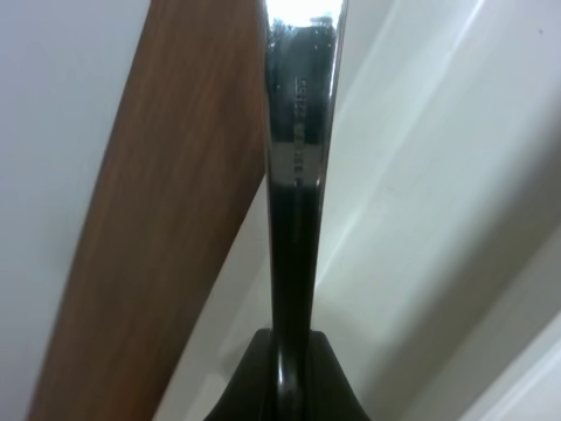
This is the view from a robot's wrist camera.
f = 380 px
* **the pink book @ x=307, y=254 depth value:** no pink book in view
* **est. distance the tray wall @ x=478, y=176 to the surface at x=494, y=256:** 3cm
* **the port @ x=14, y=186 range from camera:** not visible
